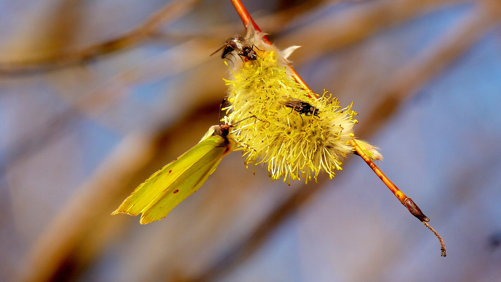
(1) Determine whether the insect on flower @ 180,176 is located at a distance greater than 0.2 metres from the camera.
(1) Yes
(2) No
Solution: (2)
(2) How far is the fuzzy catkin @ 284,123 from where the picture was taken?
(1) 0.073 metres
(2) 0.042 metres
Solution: (1)
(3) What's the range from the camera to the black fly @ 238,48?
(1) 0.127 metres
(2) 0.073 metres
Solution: (2)
